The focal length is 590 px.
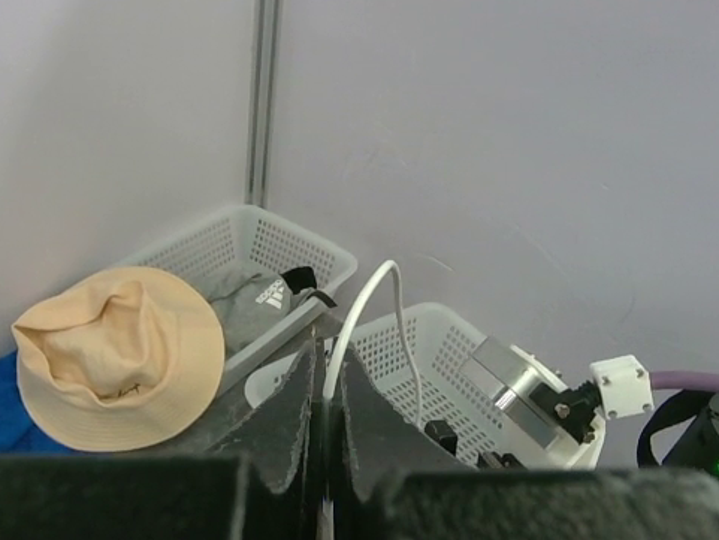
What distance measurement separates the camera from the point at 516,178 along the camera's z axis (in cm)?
74.5

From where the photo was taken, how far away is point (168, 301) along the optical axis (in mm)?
717

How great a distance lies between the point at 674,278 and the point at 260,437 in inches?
27.58

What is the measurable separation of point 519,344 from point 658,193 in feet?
0.920

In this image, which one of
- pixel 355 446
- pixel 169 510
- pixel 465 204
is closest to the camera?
pixel 169 510

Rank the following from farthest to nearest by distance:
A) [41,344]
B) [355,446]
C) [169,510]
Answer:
1. [41,344]
2. [355,446]
3. [169,510]

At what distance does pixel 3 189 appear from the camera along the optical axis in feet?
2.203

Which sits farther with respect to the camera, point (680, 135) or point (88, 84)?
point (88, 84)

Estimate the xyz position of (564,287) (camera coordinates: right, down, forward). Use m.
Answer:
(0.262, 0.023, 0.762)

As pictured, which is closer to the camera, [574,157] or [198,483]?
[198,483]

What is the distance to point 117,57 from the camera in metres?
0.714

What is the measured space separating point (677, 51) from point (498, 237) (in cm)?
29.5

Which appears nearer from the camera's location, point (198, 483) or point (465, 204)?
point (198, 483)

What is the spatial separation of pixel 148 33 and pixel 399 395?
59.7cm

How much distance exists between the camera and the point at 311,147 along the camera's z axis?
3.047ft

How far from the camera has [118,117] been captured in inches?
29.69

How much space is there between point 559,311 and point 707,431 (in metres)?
0.523

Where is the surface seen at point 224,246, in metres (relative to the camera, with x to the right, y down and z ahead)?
(-0.236, -0.042, 1.016)

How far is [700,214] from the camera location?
0.635 m

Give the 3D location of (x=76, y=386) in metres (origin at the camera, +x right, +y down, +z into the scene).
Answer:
(-0.333, 0.138, 0.673)

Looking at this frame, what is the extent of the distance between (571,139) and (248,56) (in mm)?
493

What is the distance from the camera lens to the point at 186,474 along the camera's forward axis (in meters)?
0.032

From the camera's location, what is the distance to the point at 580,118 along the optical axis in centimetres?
67.1
